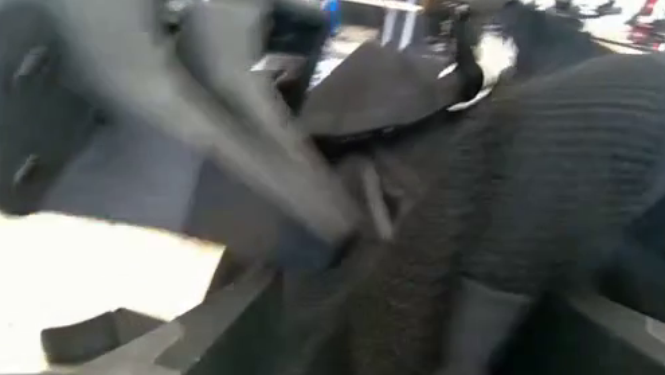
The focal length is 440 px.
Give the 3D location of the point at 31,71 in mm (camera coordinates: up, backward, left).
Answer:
(27, -109, 71)

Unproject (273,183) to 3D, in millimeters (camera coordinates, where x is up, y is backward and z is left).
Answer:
(1, -111, 15)

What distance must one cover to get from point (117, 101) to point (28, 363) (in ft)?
0.94

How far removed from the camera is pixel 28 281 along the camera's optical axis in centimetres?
37.5

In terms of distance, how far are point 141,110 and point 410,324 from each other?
8.5 centimetres

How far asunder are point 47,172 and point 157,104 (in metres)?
0.04

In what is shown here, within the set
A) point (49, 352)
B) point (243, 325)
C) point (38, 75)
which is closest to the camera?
point (243, 325)

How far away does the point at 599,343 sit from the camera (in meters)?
0.07

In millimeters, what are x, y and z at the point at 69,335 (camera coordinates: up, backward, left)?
(-110, -329, 195)

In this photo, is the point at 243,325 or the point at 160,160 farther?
the point at 160,160

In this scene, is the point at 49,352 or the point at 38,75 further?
the point at 49,352

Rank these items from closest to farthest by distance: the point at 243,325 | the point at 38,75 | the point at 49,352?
1. the point at 243,325
2. the point at 38,75
3. the point at 49,352

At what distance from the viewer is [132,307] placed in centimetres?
36.5

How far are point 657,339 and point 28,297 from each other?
42.3 centimetres

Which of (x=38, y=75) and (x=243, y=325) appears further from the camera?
(x=38, y=75)

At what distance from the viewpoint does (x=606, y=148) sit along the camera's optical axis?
70 mm

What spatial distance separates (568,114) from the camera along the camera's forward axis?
0.239 feet

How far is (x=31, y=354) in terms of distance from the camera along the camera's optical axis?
31.4 centimetres

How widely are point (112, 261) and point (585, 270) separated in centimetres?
41.9

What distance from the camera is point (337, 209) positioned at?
112 millimetres

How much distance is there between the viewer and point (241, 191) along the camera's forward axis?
112 millimetres

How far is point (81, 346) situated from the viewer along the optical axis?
1.058 ft

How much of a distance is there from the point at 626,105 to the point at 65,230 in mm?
491
